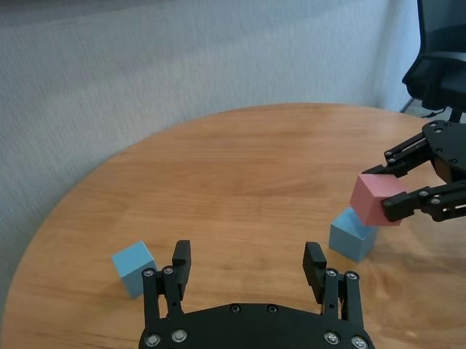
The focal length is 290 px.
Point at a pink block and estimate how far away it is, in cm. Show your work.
Position in the image: (373, 188)
Opposite edges: (377, 224), (380, 174)
Apparent size = sqrt((380 - 377)**2 + (224 - 174)**2) = 50 px
Actual size ~ 4.1 cm
Distance = focal length * actual size / apparent size = 290 * 4.1 / 50 = 23.8 cm
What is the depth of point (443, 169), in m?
0.212
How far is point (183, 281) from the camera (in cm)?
14.5
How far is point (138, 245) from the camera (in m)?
0.259
